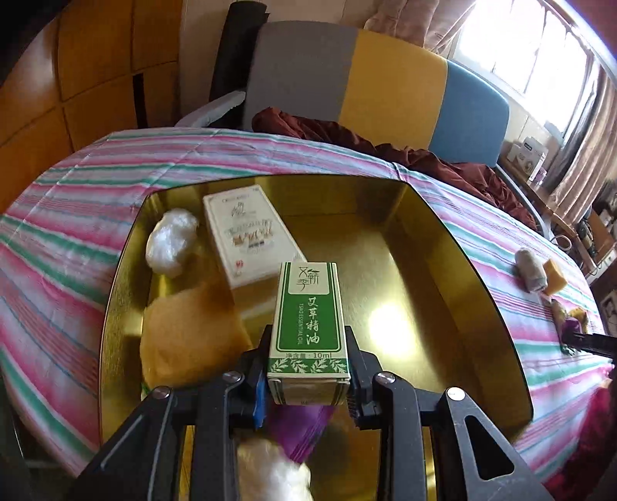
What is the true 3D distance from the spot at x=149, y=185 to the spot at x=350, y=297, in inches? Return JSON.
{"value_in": 11.9}
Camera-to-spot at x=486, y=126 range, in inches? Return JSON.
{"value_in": 25.6}
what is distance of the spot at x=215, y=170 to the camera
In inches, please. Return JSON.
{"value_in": 11.7}
